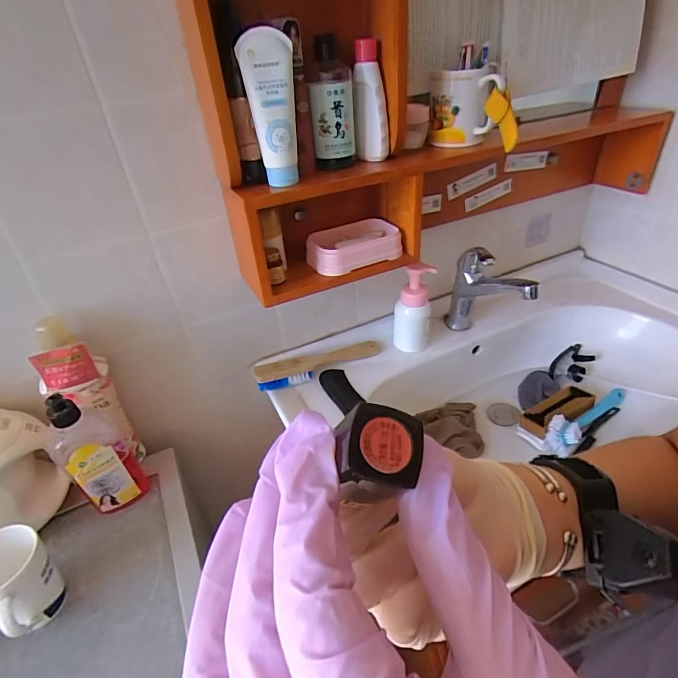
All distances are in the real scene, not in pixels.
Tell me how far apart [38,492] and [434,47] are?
2.841 ft

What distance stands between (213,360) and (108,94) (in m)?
0.387

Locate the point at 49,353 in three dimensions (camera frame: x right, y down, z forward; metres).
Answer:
(-0.359, 0.018, 0.517)

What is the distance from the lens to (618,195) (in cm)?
86.2

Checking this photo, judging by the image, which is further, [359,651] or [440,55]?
[440,55]

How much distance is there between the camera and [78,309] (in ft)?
1.817

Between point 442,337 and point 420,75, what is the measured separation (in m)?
0.429

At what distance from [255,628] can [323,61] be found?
1.909 feet

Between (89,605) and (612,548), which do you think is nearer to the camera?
(612,548)

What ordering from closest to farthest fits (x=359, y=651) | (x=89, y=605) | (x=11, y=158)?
(x=359, y=651), (x=11, y=158), (x=89, y=605)

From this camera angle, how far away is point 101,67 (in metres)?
0.451

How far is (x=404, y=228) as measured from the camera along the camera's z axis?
626 millimetres

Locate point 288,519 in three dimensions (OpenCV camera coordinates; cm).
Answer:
(-1.2, 4.4, 10.0)

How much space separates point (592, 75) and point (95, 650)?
3.648 feet

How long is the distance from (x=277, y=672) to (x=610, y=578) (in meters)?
0.188

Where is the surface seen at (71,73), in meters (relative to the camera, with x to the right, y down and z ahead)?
(-0.280, -0.277, 0.436)

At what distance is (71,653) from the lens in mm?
451

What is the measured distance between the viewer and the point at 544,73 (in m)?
0.692

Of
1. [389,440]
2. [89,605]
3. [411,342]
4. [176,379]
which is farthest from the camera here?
[411,342]

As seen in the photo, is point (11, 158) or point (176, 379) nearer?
point (11, 158)

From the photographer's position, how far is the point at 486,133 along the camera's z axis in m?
0.608

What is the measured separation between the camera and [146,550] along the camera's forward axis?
0.548 meters

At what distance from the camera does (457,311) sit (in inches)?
31.49
